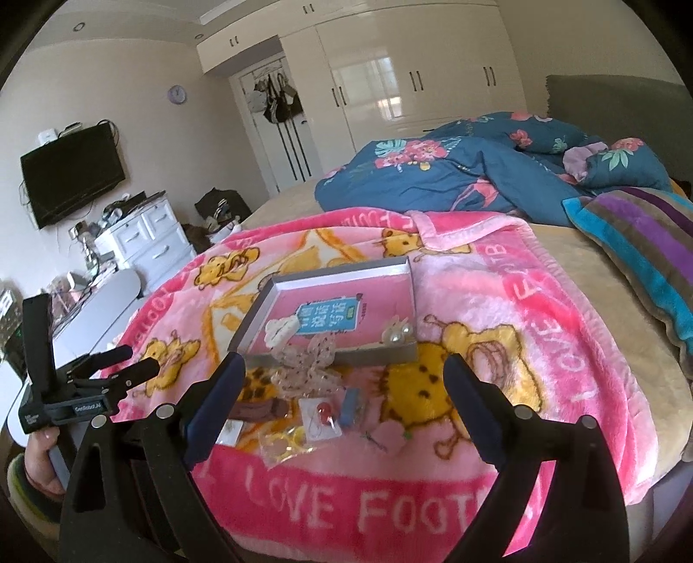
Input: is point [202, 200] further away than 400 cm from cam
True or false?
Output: false
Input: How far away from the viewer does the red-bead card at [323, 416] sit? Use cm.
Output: 28.5 cm
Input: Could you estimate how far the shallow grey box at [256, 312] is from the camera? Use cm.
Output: 50.7 cm
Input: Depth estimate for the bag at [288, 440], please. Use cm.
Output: 27.7 cm
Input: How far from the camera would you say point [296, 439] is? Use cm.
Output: 27.4 cm
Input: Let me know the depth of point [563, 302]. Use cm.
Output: 31.3 cm
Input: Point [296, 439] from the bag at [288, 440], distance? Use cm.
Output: 1.2 cm
